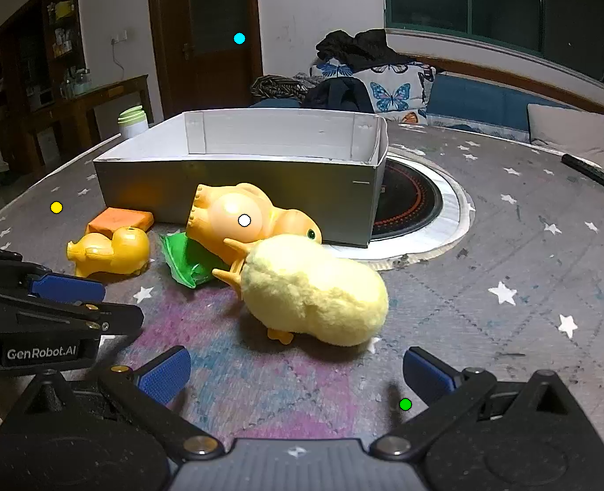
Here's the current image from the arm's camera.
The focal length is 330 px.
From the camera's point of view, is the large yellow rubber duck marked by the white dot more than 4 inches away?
yes
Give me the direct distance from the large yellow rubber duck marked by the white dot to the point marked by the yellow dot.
14.6 inches
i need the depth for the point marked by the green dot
5.9 inches
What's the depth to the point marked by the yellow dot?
15.1 inches
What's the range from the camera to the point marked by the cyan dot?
78.7 inches
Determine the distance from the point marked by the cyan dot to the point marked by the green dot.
97.8 inches
